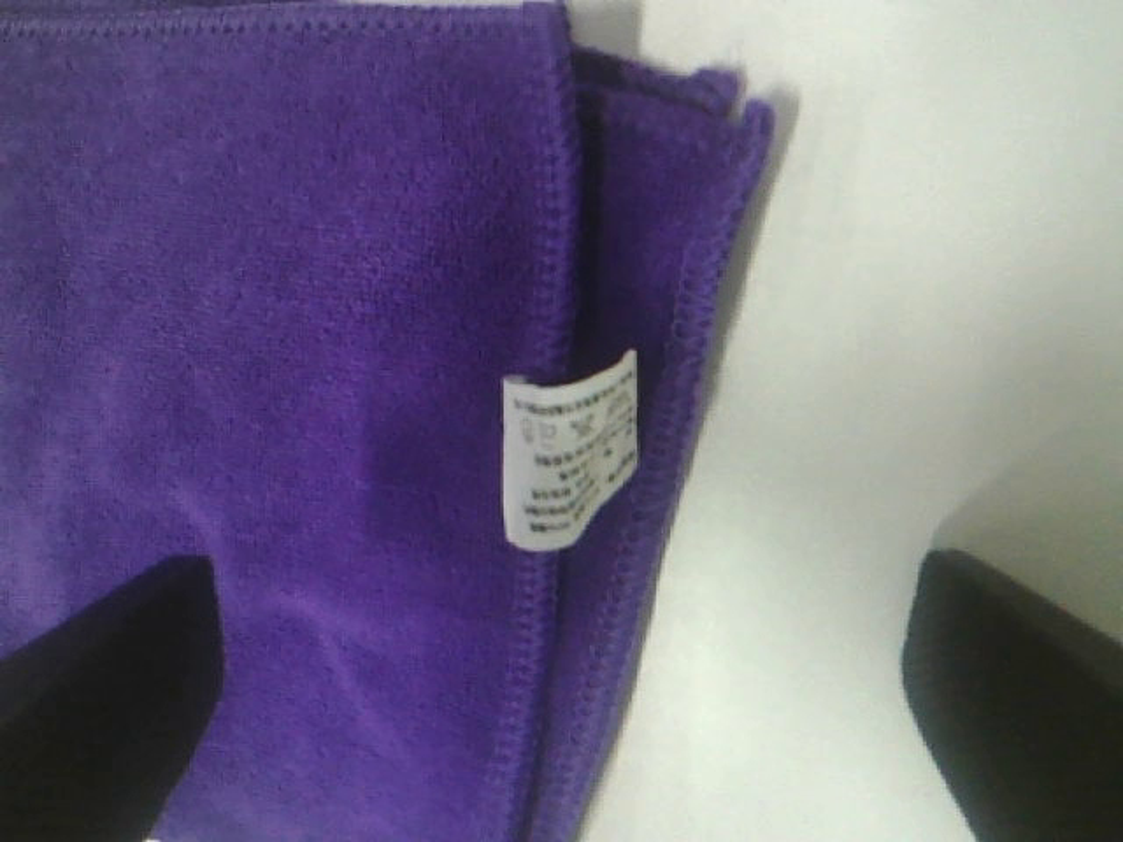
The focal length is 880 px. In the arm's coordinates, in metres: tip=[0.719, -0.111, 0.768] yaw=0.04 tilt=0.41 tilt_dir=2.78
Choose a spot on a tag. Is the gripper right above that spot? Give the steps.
Tag: pixel (571, 453)
Going straight down, the gripper lands at: (622, 545)
Offset right in the image ≈ -0.003 m
Offset up in the image ≈ 0.021 m
Image right, in the arm's axes = (cos(yaw), sin(yaw)) = (cos(0.04), sin(0.04)) = (0.999, 0.040)
Image up, in the arm's axes = (-sin(yaw), cos(yaw)) = (-0.040, 0.999)
Move = offset right × image right + offset up × image up = -0.003 × (0.999, 0.040) + 0.021 × (-0.040, 0.999) = (-0.004, 0.021) m
Goal = tip + move = (0.719, -0.111) + (-0.004, 0.021) = (0.715, -0.090) m
Length of the move = √((-0.004)² + 0.021²) = 0.021 m
Lined up (within 0.02 m)? 0.021 ≥ 0.02, so no
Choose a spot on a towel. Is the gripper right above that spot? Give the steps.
Towel: pixel (279, 402)
Going straight down, the gripper lands at: (622, 545)
Offset right in the image ≈ -0.065 m
Offset up in the image ≈ 0.020 m
Image right, in the arm's axes = (cos(yaw), sin(yaw)) = (cos(0.04), sin(0.04)) = (0.999, 0.040)
Image up, in the arm's axes = (-sin(yaw), cos(yaw)) = (-0.040, 0.999)
Move = offset right × image right + offset up × image up = -0.065 × (0.999, 0.040) + 0.020 × (-0.040, 0.999) = (-0.066, 0.017) m
Goal = tip + move = (0.719, -0.111) + (-0.066, 0.017) = (0.653, -0.094) m
Length of the move = √((-0.066)² + 0.017²) = 0.068 m
Lined up (within 0.02 m)? 0.068 ≥ 0.02, so no
